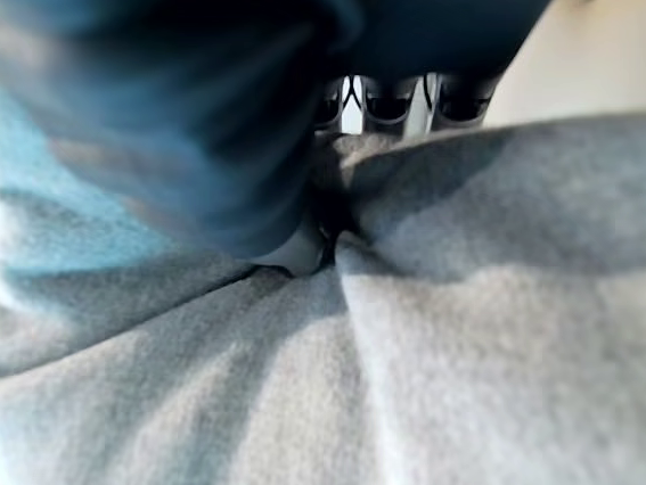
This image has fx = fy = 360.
| the surface at (504,309) depth value | 6.6 centimeters |
| the surface at (468,461) camera distance | 5.8 centimeters |
| the surface at (556,326) distance from viewpoint | 6.3 centimeters |
| the surface at (383,60) z-depth | 7.6 centimeters |
| estimated depth of the surface at (275,482) | 7.2 centimeters |
